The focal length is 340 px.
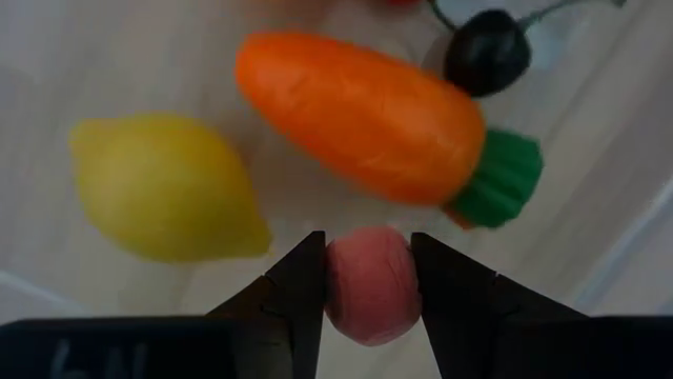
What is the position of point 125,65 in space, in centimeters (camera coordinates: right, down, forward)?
(-6.9, -4.1, 10.8)

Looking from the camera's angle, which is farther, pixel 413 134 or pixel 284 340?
pixel 413 134

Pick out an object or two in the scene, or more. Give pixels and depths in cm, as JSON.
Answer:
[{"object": "orange carrot", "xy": [363, 117], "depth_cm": 7.8}, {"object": "dark berry", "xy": [486, 53], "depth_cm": 9.1}, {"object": "yellow lemon", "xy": [163, 187], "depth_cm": 8.3}, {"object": "pink-red fruit", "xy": [368, 286], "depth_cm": 8.8}]

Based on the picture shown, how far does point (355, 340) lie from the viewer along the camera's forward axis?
9.1cm

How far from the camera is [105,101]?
11.1 centimetres

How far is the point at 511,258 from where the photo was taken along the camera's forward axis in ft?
0.426

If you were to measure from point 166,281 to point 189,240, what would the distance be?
0.169ft

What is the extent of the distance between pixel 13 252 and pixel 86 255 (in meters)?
0.026

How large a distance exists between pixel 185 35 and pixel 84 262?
0.298ft

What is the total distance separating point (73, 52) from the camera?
0.351 feet

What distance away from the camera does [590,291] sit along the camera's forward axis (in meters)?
0.134

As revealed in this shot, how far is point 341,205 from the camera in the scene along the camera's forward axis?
0.401 ft

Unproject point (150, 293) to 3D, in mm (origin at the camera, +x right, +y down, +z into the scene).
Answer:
(-72, 38, 129)

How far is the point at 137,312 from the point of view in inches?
5.17

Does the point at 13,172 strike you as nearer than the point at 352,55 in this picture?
No

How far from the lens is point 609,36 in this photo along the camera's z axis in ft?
0.365

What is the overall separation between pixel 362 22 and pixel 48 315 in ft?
0.520

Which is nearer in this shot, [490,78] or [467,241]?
[490,78]
